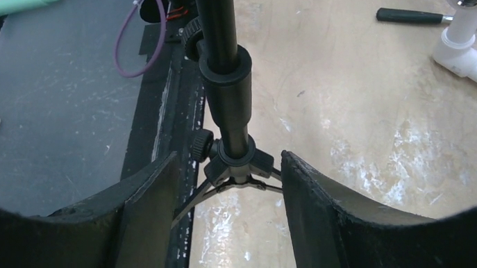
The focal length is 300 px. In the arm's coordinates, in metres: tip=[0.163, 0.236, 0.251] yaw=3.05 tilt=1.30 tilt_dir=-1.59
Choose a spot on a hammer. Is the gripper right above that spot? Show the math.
Hammer: at (405, 17)
Spot straight below the gripper: (240, 171)
Gap right in the picture ~ 0.192 m
Gap up in the picture ~ 0.256 m
Picture right, in the arm's axes = (cos(yaw), sin(yaw)) = (cos(3.05), sin(3.05)) = (-0.996, 0.091)
Picture up, in the arm's axes = (-sin(yaw), cos(yaw)) = (-0.091, -0.996)
Move = gap right * picture right + gap up * picture up = 0.192 * (-0.996, 0.091) + 0.256 * (-0.091, -0.996) = (-0.215, -0.238) m
Target = tip + move = (0.163, 0.236) + (-0.215, -0.238) = (-0.052, -0.002) m
Distance to move = sqrt((-0.215)**2 + (-0.238)**2) = 0.321 m
Lined up (within 0.02 m)? 0.321 >= 0.02, so no
